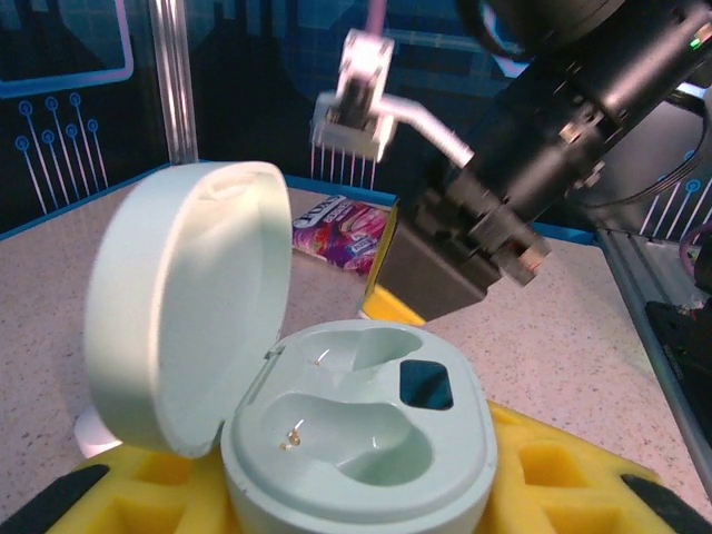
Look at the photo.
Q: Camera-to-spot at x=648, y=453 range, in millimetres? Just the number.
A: 314
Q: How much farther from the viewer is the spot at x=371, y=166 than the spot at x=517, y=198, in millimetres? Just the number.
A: 531
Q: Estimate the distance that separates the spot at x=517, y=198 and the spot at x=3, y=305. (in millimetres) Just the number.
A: 456
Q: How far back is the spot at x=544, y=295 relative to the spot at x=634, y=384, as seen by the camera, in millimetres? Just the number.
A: 114
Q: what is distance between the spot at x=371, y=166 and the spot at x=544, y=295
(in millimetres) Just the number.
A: 368
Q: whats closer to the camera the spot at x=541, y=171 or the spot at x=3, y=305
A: spot at x=541, y=171
